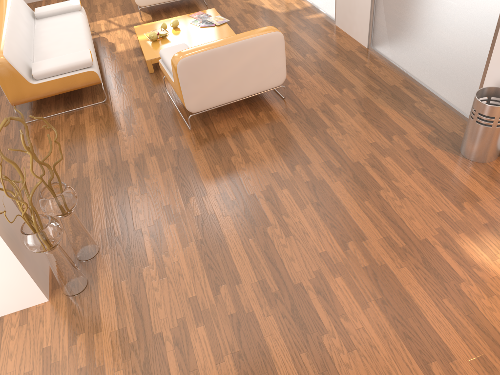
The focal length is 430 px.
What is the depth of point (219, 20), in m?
4.969
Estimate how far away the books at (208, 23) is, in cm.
497.0
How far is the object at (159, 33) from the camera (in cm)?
479.2
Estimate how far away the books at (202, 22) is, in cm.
503.3
